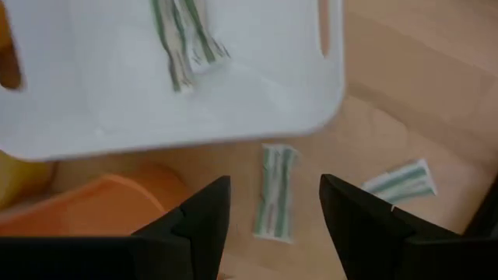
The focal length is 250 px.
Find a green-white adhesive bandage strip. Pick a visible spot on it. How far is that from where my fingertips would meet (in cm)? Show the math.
Where the fingertips would meet: at (274, 184), depth ≈ 10.9 cm
Green-white adhesive bandage strip: at (272, 226), depth ≈ 22.5 cm
Ahead = object depth - fingertip depth = 22.5 - 10.9 = 11.6 cm
Right of the fingertips ≈ 1.0 cm
Down from the fingertips ≈ 5.8 cm
Straight-line distance = √(ahead² + right² + down²) = √(11.6² + 1.0² + 5.8²) = 13.0 cm
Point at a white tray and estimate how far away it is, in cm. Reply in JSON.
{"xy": [97, 104], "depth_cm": 20.8}
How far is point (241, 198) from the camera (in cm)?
22.2
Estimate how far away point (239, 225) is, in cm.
22.6
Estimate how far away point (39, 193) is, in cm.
20.8
